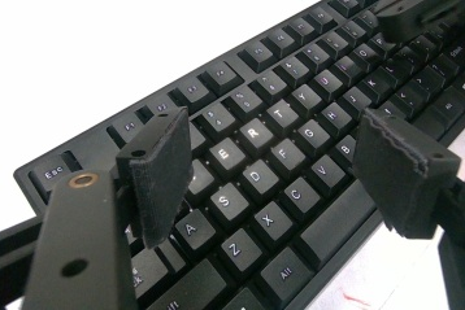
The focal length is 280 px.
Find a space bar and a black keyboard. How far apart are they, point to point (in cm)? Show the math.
Space bar: at (324, 236), depth ≈ 12.7 cm
Black keyboard: at (279, 217), depth ≈ 12.7 cm
Offset across the image ≈ 2.2 cm
Depth offset = 12.7 − 12.7 = 0.0 cm
Total distance = √(offset across the image² + depth offset²) = √(2.2² + 0.0²) = 2.2 cm
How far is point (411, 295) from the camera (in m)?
0.136
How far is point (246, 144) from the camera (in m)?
0.142
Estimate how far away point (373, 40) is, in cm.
18.4
